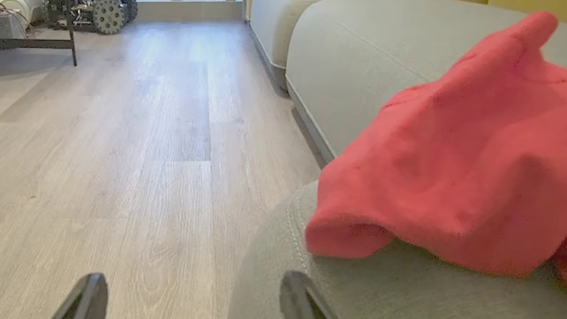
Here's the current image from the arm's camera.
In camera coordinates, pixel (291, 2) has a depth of 166.6 cm.
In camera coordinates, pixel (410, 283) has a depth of 24.2 cm.
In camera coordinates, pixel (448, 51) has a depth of 79.3 cm.
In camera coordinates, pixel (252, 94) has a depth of 177.4 cm.
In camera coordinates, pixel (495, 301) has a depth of 22.2 cm.
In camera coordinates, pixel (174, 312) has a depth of 66.9 cm.
